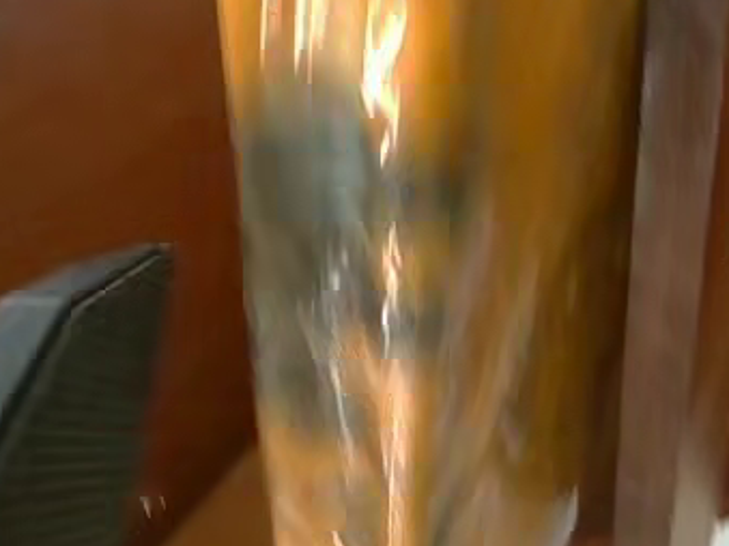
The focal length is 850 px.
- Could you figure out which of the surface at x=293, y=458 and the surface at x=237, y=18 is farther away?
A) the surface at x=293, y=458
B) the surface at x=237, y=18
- A
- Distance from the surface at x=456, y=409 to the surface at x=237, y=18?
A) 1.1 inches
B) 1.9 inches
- B
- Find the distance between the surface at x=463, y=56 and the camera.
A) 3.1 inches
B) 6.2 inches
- A
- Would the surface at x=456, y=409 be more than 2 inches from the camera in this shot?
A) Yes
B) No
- A
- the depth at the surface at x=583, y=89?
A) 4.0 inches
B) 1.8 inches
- A
